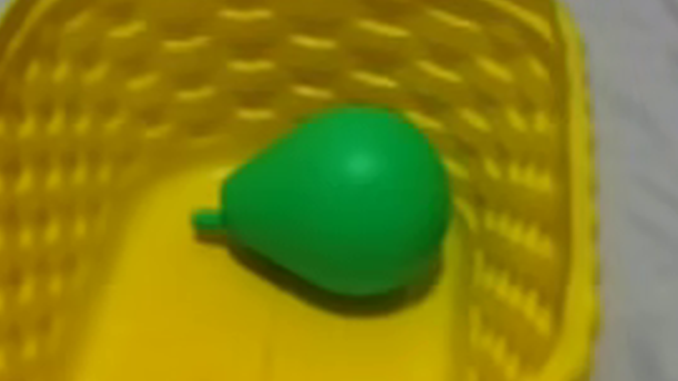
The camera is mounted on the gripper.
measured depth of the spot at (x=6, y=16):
290mm
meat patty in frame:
No
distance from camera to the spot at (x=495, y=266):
321mm
